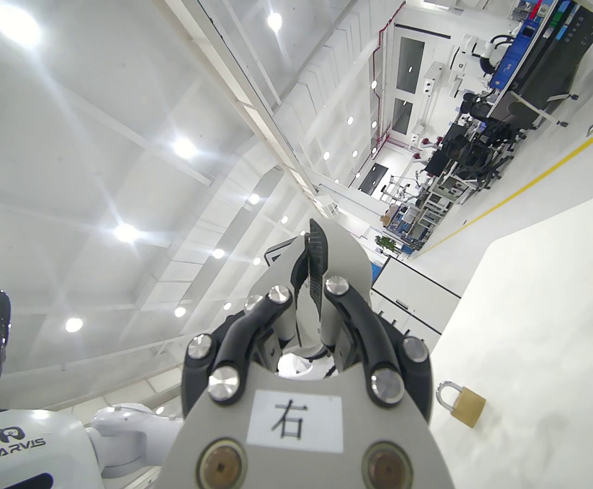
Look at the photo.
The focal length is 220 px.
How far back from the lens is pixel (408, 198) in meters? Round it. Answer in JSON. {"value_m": 5.3}
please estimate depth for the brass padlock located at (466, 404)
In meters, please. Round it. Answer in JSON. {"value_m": 0.3}
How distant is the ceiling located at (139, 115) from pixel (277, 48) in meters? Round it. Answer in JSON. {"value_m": 2.0}
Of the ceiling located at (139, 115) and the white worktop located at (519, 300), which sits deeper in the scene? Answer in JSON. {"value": "ceiling"}
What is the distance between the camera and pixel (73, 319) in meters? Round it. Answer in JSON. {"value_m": 2.5}
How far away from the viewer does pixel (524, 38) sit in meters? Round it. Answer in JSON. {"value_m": 1.7}
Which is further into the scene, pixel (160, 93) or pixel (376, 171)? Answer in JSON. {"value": "pixel (376, 171)"}
